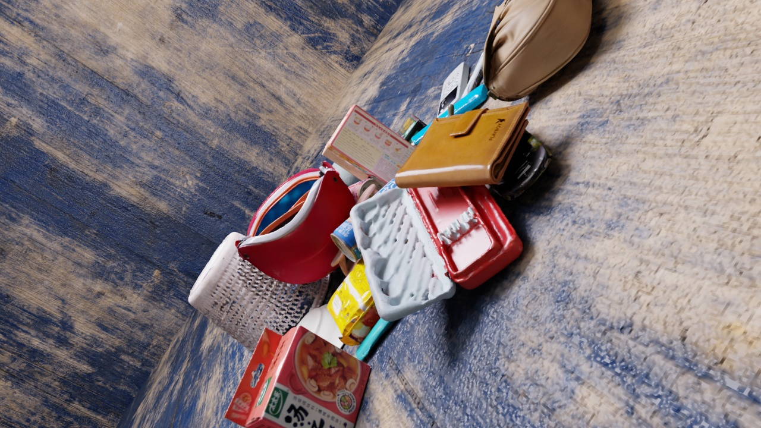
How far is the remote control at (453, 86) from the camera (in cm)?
96.7
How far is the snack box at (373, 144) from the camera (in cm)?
85.2
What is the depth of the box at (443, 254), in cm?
58.5
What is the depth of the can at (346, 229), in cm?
77.0
